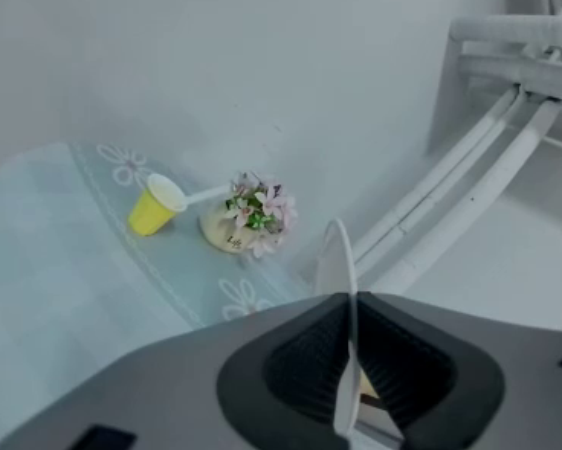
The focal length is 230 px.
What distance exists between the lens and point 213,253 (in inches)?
19.30

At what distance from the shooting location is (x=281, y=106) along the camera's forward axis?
0.744 metres

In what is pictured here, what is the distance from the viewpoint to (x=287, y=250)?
43.71 inches

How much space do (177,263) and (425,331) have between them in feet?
1.280

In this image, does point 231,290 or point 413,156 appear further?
point 413,156

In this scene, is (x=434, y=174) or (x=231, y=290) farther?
(x=434, y=174)

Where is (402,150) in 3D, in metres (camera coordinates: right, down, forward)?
(0.593, -0.365, 0.987)

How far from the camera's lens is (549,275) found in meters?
0.444

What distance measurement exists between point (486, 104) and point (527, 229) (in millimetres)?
784

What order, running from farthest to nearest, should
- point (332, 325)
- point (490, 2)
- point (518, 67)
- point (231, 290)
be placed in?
point (490, 2) → point (518, 67) → point (231, 290) → point (332, 325)

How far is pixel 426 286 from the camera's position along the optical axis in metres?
0.752

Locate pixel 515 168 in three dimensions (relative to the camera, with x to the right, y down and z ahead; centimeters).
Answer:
(79.7, -16.7, 51.6)

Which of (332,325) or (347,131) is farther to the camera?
(347,131)

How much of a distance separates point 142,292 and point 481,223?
1039 millimetres

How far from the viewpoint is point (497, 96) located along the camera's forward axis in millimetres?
722

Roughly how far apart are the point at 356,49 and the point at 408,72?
29.5 cm

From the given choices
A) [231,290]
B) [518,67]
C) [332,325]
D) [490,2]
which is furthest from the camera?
[490,2]

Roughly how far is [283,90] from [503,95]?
3.259ft

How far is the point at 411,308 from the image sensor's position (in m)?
0.082

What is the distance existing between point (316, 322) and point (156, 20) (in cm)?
83.7

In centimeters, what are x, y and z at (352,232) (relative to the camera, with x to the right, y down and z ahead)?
(36.6, 4.7, 117.4)

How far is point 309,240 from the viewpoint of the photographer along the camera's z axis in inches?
43.86

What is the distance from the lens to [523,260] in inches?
20.91
